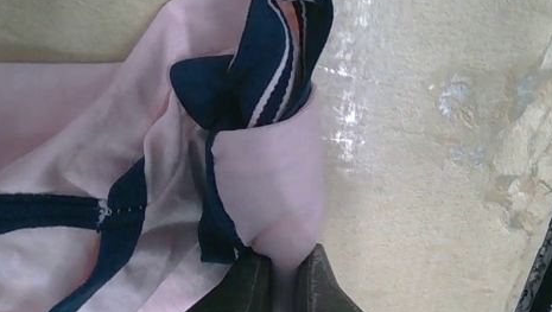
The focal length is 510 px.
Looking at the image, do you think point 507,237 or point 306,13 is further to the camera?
point 507,237

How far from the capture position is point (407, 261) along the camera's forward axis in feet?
0.58

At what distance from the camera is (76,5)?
116 mm

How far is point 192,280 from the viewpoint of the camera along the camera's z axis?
0.463 feet

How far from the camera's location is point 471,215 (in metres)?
0.17

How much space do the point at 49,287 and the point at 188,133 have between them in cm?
5.7

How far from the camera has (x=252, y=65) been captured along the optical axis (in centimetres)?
11.3

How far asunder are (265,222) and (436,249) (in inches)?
3.37

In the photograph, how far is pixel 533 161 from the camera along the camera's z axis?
16.5 cm

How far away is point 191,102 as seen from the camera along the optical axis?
0.12m

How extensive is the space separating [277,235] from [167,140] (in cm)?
3.5

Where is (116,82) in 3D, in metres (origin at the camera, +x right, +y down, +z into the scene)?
(-0.036, -0.017, 0.121)

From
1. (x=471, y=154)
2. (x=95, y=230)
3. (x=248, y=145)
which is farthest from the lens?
(x=471, y=154)

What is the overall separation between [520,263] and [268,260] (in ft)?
0.39

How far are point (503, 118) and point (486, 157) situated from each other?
0.01m

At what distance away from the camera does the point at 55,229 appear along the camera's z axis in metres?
0.13

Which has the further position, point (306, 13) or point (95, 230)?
point (95, 230)

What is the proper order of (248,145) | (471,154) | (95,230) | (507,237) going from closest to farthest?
1. (248,145)
2. (95,230)
3. (471,154)
4. (507,237)

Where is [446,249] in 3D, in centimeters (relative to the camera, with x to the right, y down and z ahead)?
(6.1, 3.4, 17.9)

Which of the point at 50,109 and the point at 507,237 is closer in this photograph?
the point at 50,109

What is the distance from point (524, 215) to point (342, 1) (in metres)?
0.11

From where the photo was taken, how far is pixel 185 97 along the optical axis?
0.12m

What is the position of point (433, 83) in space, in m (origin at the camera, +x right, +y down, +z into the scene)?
(0.045, -0.020, 0.142)
